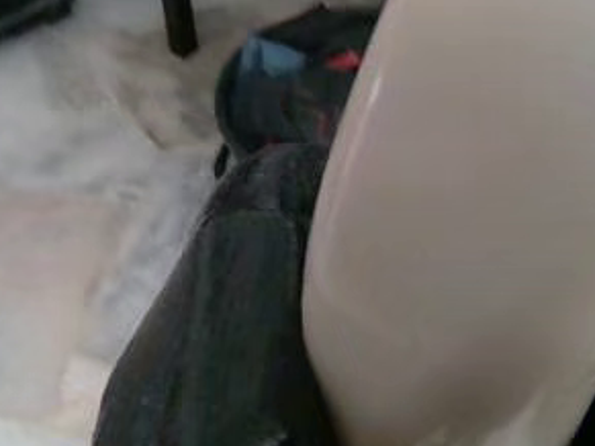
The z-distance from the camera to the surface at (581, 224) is 73 mm.
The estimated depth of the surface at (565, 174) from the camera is 72 mm.
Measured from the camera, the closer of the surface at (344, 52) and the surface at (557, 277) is the surface at (557, 277).
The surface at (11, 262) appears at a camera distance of 973 mm.
